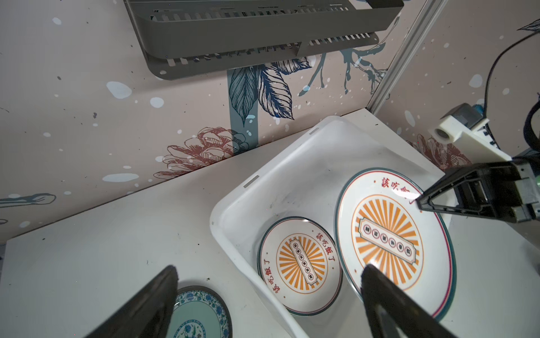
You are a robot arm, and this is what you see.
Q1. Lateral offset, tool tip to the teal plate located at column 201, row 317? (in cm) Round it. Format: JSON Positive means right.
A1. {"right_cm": -12}

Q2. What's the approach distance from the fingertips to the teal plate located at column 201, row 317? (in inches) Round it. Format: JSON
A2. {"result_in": 5}

